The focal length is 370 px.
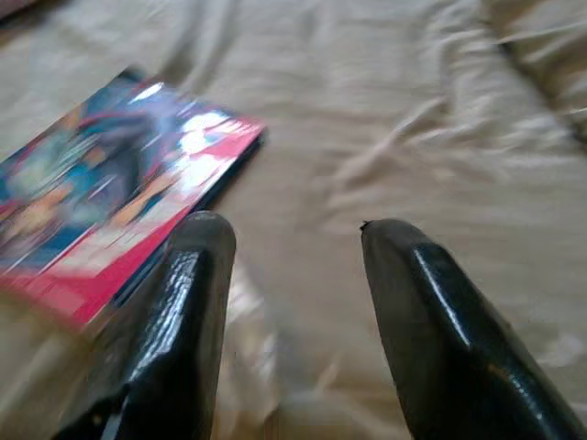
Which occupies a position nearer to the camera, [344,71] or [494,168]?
[494,168]

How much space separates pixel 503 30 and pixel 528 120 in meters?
0.15

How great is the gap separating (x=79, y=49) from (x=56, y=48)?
25mm

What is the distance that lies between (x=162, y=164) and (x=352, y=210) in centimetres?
15.6

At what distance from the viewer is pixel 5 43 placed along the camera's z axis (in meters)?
0.40

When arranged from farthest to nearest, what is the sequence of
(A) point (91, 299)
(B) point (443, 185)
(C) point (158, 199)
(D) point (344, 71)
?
(D) point (344, 71), (B) point (443, 185), (C) point (158, 199), (A) point (91, 299)

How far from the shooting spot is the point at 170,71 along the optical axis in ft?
1.26

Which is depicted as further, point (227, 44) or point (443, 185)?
point (227, 44)

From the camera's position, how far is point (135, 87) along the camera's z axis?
1.120 ft

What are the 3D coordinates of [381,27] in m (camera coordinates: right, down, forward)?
(0.115, -0.252, 0.486)

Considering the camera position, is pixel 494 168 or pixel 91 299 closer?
pixel 91 299

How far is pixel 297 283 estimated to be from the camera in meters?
0.25

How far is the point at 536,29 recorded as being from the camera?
1.354 ft

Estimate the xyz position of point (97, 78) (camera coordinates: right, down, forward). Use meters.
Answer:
(-0.200, -0.141, 0.372)

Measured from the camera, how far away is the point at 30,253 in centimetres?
23.6

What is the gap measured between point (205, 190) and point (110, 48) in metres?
0.25

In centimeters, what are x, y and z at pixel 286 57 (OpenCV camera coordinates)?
(-0.9, -18.5, 42.6)

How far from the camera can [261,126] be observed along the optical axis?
331 mm

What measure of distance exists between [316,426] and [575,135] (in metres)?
0.38

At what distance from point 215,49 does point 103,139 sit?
0.610 feet

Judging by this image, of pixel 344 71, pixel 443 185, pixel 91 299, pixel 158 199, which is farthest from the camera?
pixel 344 71

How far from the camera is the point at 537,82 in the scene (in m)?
0.41

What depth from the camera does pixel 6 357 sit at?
0.692ft
